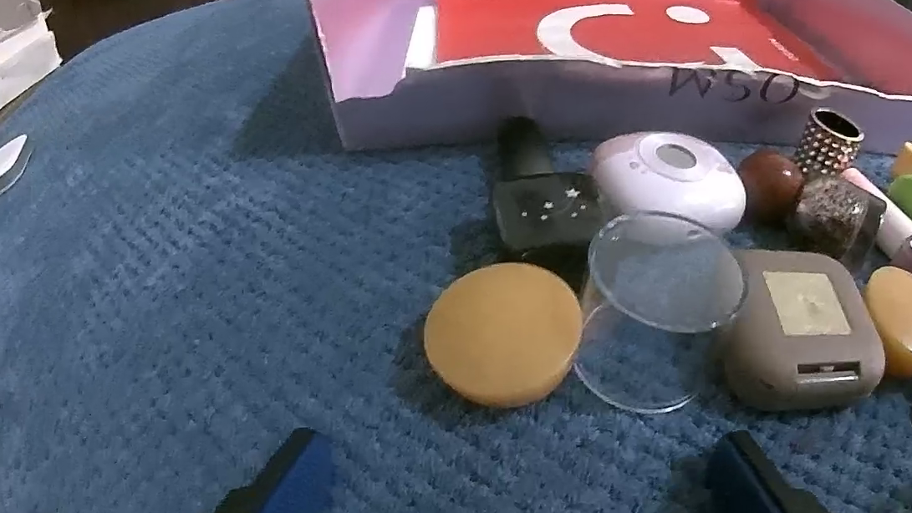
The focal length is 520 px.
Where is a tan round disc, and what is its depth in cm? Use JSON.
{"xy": [502, 332], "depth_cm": 12.0}
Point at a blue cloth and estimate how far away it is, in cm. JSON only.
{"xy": [196, 280], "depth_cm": 15.0}
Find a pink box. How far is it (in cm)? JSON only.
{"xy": [822, 8], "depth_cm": 28.6}
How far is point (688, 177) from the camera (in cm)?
15.0
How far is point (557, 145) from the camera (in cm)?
19.7
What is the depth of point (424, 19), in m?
0.306
